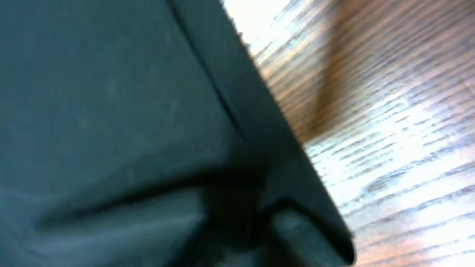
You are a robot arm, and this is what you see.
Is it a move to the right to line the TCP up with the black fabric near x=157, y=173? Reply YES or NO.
NO
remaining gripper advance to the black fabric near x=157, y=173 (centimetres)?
Looks like 3.4 cm.
